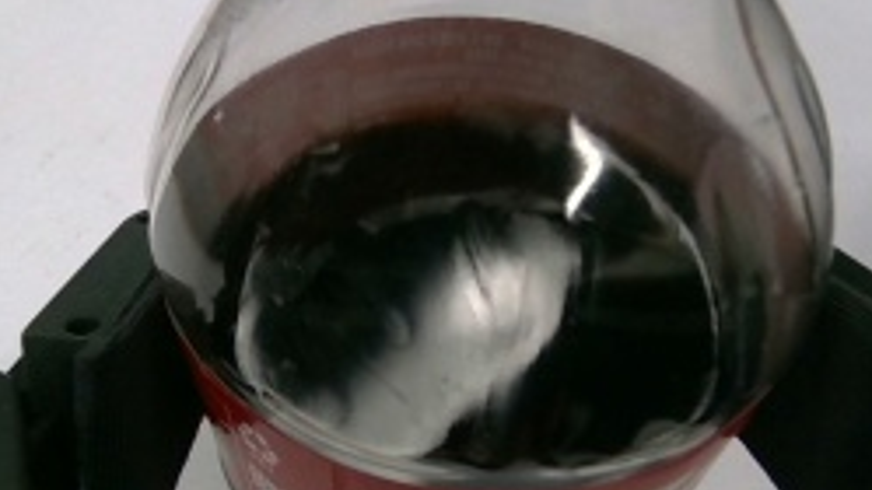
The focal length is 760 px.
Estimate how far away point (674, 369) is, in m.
0.068
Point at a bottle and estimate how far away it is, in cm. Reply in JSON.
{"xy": [488, 187], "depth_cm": 6.7}
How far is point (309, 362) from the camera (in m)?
0.069
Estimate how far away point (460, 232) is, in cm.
6.7
